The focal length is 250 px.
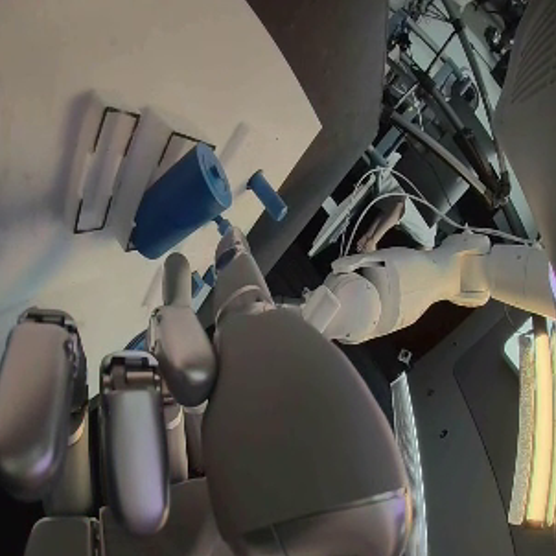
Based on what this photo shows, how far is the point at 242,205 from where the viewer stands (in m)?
0.267

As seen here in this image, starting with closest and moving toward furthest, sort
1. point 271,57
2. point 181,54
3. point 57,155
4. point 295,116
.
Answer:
point 57,155 < point 181,54 < point 271,57 < point 295,116

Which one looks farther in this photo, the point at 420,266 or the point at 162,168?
the point at 420,266

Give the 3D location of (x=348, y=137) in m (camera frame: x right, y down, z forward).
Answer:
(0.139, -0.213, 0.447)

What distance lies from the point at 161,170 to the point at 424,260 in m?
0.450

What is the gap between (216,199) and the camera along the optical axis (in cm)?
12.0

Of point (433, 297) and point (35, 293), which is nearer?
point (35, 293)

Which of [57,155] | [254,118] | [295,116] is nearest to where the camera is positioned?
[57,155]

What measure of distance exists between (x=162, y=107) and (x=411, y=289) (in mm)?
412

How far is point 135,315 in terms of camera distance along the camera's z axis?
0.765 ft

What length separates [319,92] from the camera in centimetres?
24.0

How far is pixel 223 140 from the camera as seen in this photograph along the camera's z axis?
0.561 feet

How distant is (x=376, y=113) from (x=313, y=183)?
7.48 inches

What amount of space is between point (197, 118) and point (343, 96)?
0.769 feet

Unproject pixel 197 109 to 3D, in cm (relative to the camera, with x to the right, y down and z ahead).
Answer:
(-4.3, -8.2, 13.1)

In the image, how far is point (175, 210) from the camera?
12.0 centimetres

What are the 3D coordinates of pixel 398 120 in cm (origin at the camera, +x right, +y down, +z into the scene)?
(32.5, -33.4, 59.0)

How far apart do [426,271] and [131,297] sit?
1.502 ft

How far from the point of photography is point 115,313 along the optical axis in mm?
196

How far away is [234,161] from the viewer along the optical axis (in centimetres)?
19.8

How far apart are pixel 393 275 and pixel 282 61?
0.317 metres

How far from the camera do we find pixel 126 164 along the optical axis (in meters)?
0.099

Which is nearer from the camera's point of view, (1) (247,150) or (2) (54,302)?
(2) (54,302)
